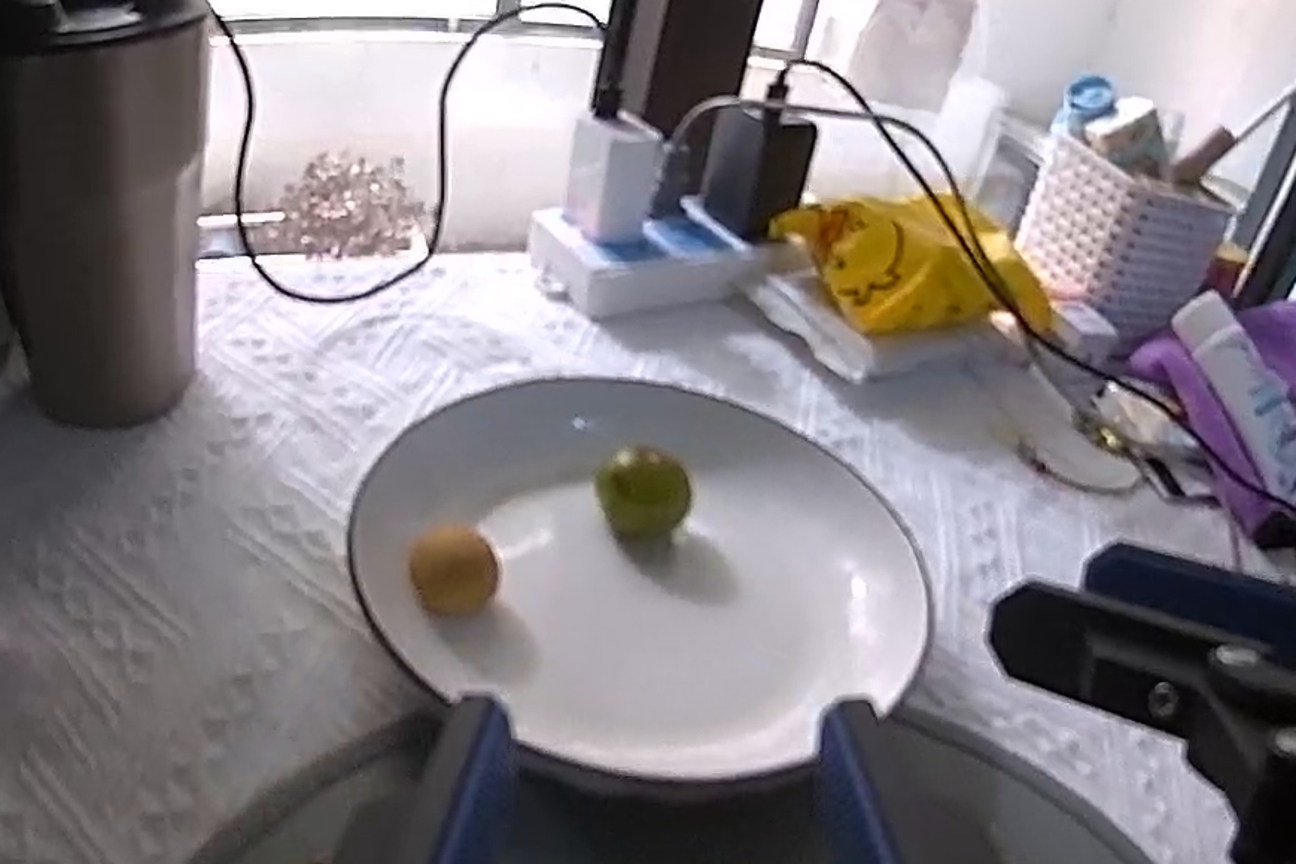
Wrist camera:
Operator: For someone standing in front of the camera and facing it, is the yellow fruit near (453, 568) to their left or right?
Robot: Right
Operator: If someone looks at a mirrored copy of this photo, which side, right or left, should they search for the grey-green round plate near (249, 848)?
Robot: Right
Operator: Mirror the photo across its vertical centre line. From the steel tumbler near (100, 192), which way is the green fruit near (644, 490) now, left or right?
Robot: Left
